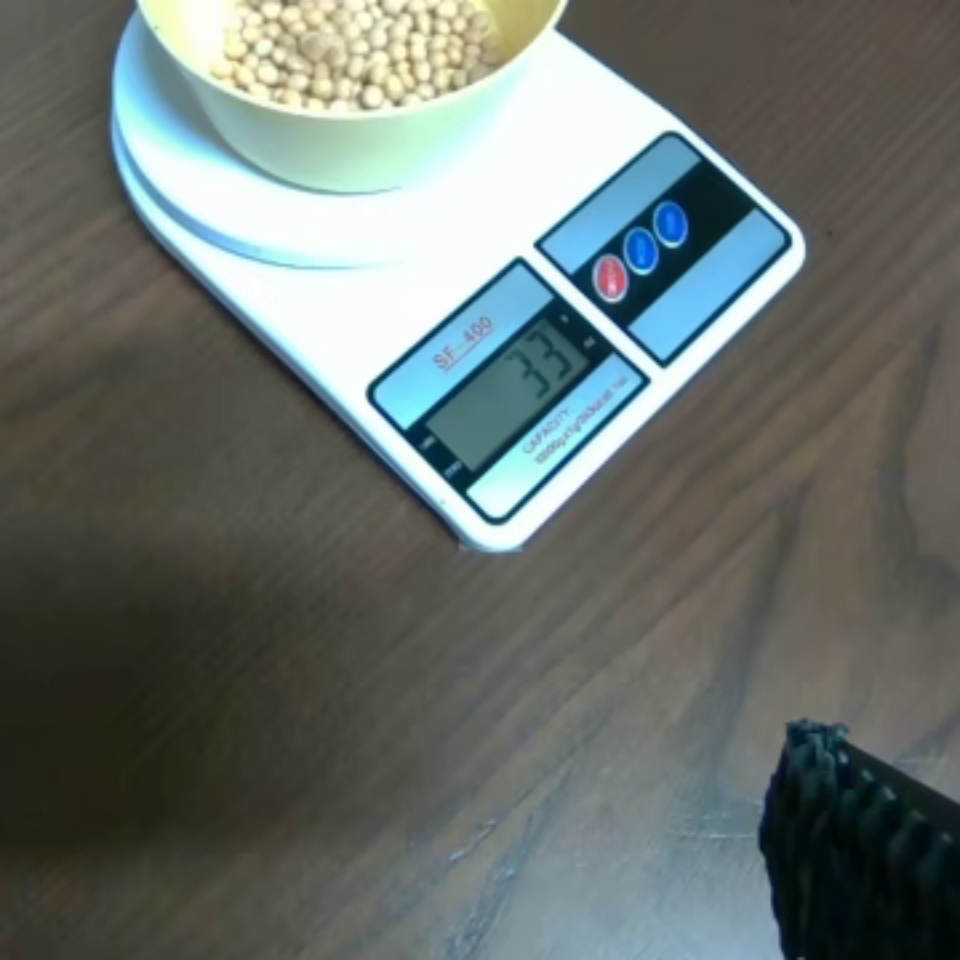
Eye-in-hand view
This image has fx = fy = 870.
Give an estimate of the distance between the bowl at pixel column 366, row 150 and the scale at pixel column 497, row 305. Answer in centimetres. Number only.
6
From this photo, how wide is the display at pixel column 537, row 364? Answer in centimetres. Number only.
2
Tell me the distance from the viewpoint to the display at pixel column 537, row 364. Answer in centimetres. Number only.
25
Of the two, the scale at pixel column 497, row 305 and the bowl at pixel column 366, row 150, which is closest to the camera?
bowl
